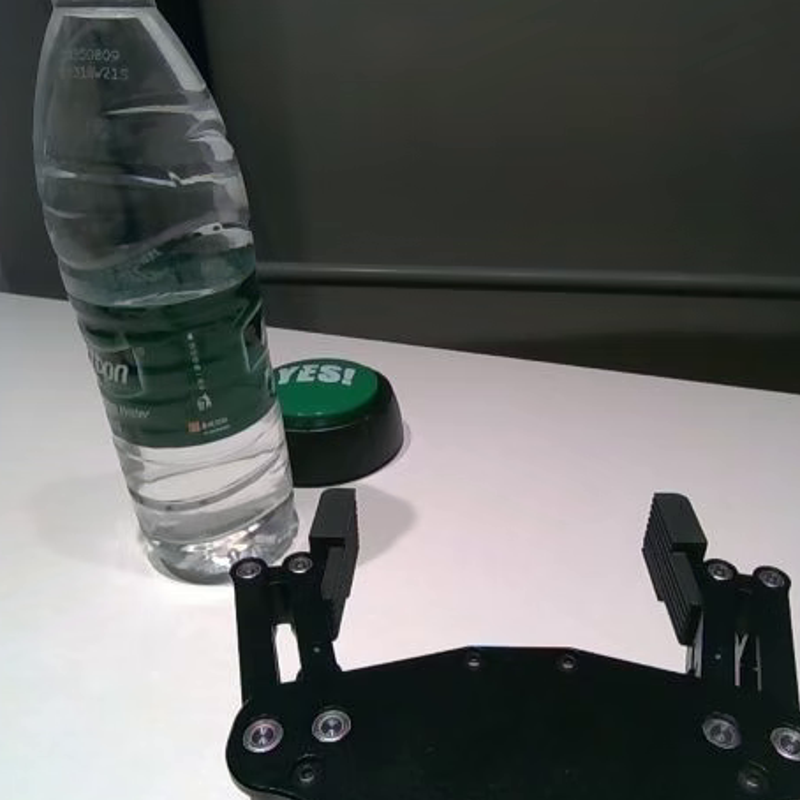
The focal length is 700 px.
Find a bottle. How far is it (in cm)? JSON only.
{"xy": [141, 189], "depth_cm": 20.0}
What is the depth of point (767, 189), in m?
0.796
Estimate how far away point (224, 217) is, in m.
0.215
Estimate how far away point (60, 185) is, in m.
0.193
